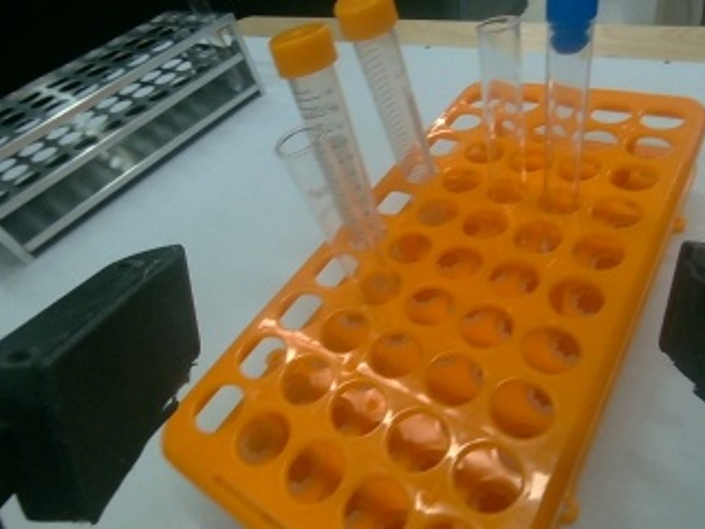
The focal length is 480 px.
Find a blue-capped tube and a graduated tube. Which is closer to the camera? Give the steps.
Blue-capped tube: pixel (560, 159), depth ≈ 18.8 cm
Graduated tube: pixel (499, 29), depth ≈ 16.4 cm
Comparison: 16.4 < 18.8
Answer: graduated tube
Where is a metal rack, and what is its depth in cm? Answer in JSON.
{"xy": [49, 150], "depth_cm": 34.1}
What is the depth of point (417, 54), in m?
0.43
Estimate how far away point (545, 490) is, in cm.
12.2
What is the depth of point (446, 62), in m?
0.41
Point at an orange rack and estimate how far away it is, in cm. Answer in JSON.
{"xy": [413, 419], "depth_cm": 14.6}
